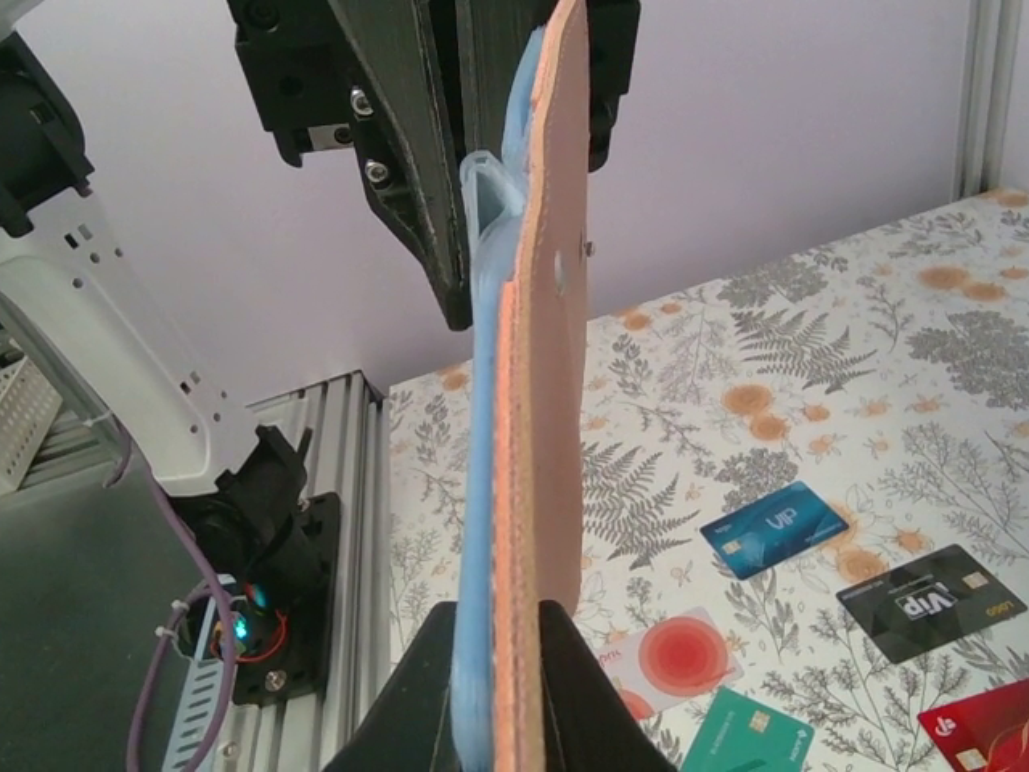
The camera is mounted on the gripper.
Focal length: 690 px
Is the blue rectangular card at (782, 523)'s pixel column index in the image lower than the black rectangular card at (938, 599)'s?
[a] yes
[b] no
a
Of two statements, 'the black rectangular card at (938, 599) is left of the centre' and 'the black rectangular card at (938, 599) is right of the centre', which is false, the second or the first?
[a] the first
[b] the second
a
